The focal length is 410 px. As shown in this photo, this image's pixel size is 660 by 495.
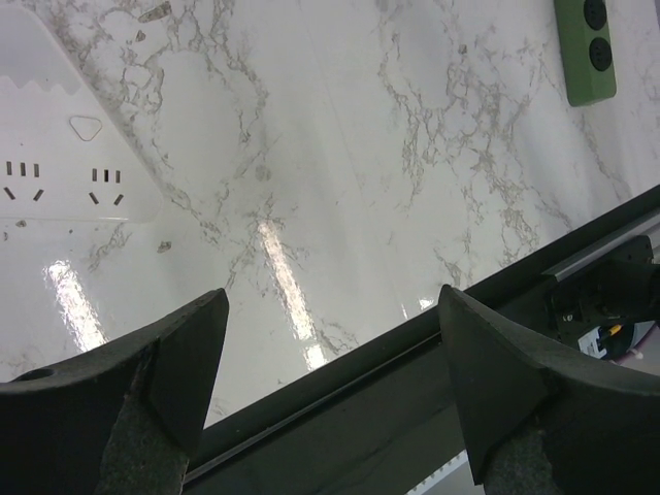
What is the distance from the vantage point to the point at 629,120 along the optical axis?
51.7 cm

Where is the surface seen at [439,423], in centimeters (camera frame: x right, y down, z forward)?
(10.1, 16.9, 39.0)

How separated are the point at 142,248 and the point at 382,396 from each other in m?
0.24

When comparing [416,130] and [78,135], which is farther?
[416,130]

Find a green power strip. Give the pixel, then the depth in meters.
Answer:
(588, 53), 0.439 meters

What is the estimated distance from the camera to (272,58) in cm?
32.2

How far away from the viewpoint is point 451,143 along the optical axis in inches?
15.64

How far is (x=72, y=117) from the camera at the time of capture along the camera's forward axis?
0.760 ft

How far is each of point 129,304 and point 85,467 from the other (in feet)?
0.78

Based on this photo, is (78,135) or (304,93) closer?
(78,135)

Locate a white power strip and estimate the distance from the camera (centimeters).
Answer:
(62, 175), 23.5 centimeters

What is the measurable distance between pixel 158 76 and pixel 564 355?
1.002ft

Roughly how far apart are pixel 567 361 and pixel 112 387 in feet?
0.29

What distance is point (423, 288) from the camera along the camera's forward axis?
0.39 m

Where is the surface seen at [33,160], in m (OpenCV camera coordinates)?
(-0.173, -0.051, 0.229)

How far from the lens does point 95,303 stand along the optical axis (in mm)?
273

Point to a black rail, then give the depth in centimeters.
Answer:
(413,414), 37.7 centimeters

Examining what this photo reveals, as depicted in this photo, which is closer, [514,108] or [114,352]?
[114,352]

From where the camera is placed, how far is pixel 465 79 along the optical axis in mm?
404

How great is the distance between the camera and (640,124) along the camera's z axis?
1.729ft
